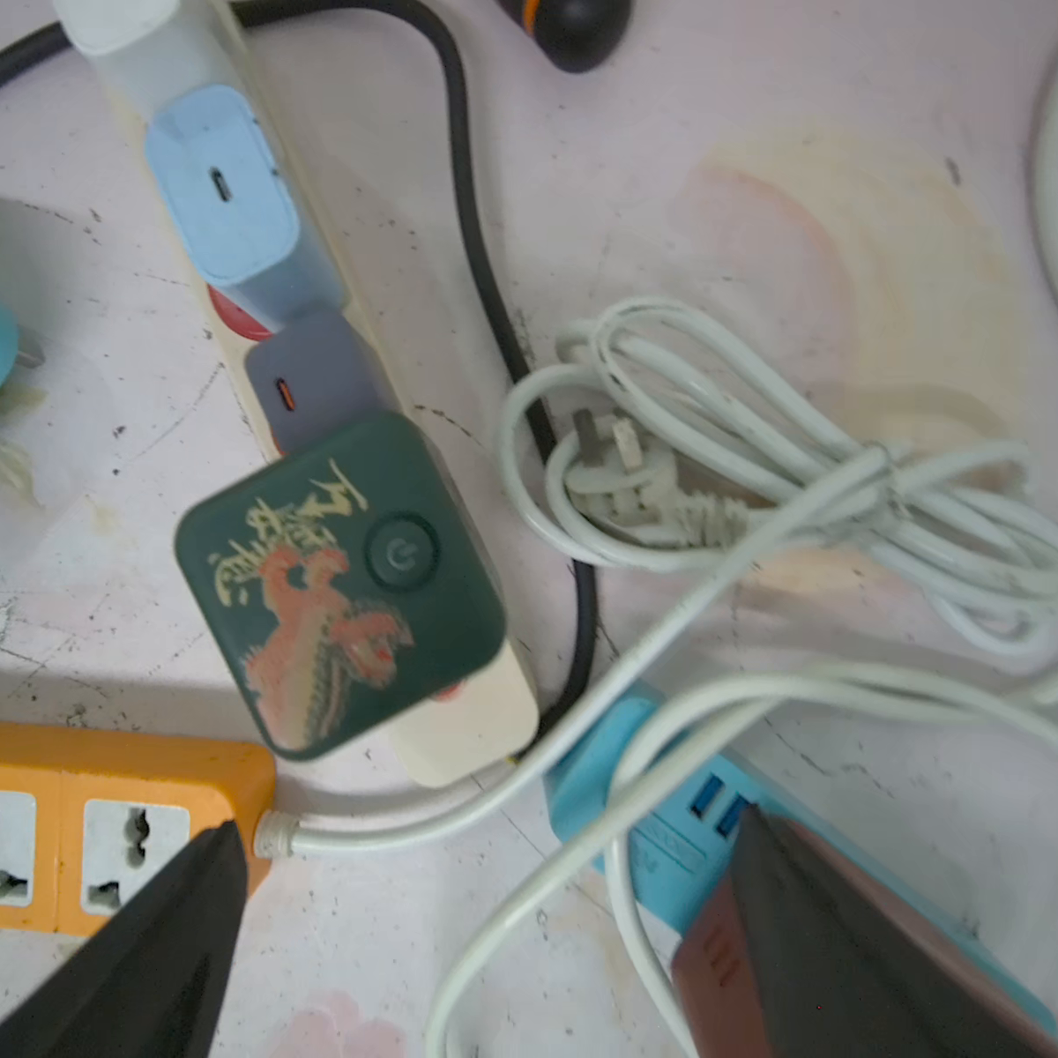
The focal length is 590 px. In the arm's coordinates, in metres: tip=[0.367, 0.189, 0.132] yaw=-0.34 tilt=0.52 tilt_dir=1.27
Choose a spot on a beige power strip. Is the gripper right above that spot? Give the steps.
Beige power strip: at (465, 729)
Going straight down, the gripper lands at: (492, 711)
Gap right in the image ~ -0.008 m
Gap up in the image ~ -0.005 m
Image right, in the arm's axes = (cos(yaw), sin(yaw)) = (cos(-0.34), sin(-0.34)) = (0.943, -0.333)
Image up, in the arm's axes = (-sin(yaw), cos(yaw)) = (0.333, 0.943)
Move = gap right * image right + gap up * image up = -0.008 * (0.943, -0.333) + (-0.005) * (0.333, 0.943) = (-0.009, -0.002) m
New position = tip + move = (0.367, 0.189) + (-0.009, -0.002) = (0.358, 0.187) m
Distance to move = sqrt((-0.009)**2 + (-0.002)**2) = 0.009 m
Lined up (within 0.02 m)? 0.009 < 0.02, so yes
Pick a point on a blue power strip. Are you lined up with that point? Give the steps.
Blue power strip: at (682, 839)
Going straight down, the gripper lands at: (492, 711)
Gap right in the image ~ 0.058 m
Gap up in the image ~ -0.035 m
Image right, in the arm's axes = (cos(yaw), sin(yaw)) = (cos(-0.34), sin(-0.34)) = (0.943, -0.333)
Image up, in the arm's axes = (-sin(yaw), cos(yaw)) = (0.333, 0.943)
Move = gap right * image right + gap up * image up = 0.058 * (0.943, -0.333) + (-0.035) * (0.333, 0.943) = (0.043, -0.052) m
New position = tip + move = (0.367, 0.189) + (0.043, -0.052) = (0.410, 0.137) m
Distance to move = sqrt(0.043**2 + (-0.052)**2) = 0.067 m
Lined up (within 0.02 m)? 0.067 >= 0.02, so no
